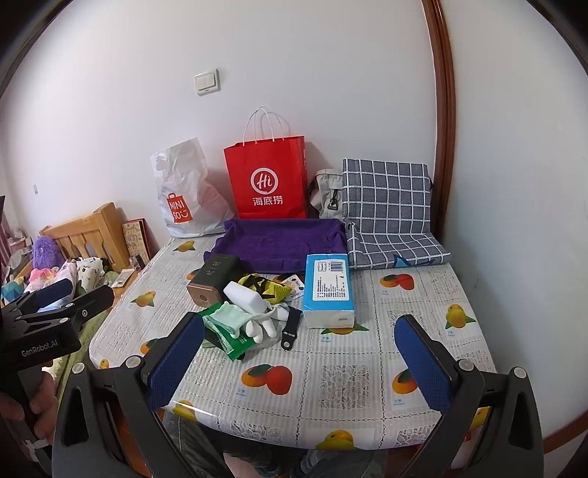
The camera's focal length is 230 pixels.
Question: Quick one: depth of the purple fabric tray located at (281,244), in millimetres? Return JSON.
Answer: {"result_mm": 641}

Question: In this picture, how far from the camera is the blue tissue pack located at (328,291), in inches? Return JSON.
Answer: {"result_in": 15.8}

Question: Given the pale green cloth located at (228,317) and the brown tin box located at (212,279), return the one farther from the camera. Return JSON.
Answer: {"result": "brown tin box"}

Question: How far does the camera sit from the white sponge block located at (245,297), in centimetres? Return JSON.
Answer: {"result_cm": 40.4}

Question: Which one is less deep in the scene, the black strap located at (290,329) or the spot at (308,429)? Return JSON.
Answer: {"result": "spot at (308,429)"}

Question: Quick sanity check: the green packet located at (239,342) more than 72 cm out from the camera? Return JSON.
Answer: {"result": false}

